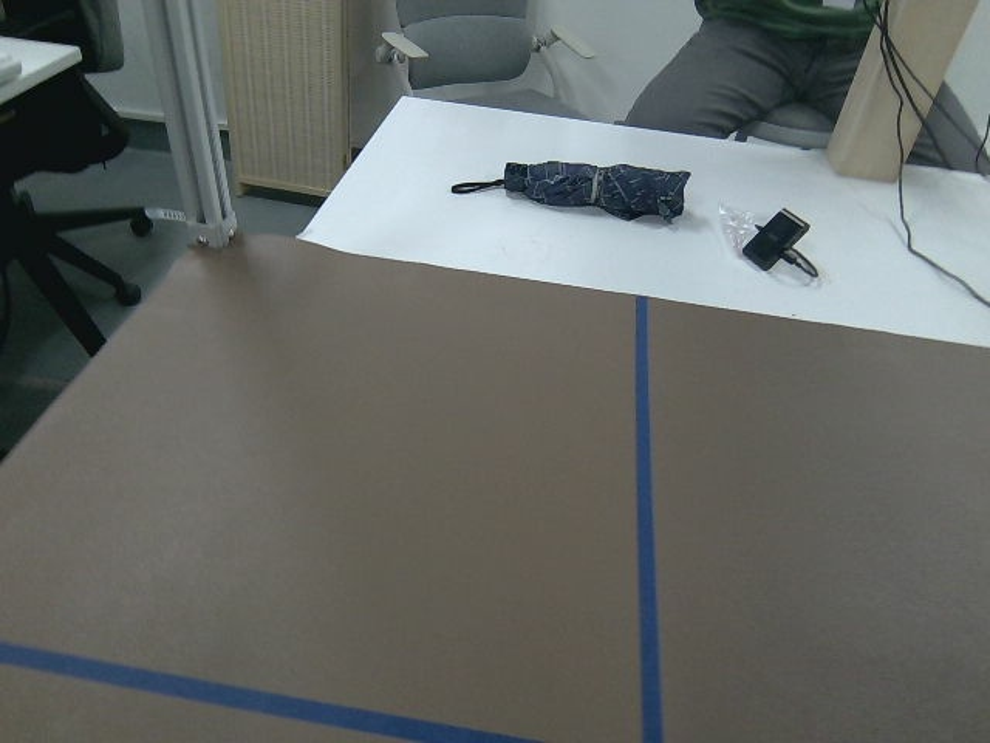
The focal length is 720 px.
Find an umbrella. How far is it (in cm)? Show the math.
Position in the image: (630, 192)
Endpoints: (567, 205), (573, 162)
Span in the image = √((573 - 567)² + (205 - 162)²) = 43 px
Physical span ≈ 5.7 cm
Distance = focal length × physical span / span in the image = 720 × 5.7 / 43 = 95.4 cm
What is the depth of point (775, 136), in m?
1.39
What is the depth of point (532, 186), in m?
0.97
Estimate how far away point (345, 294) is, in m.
0.60
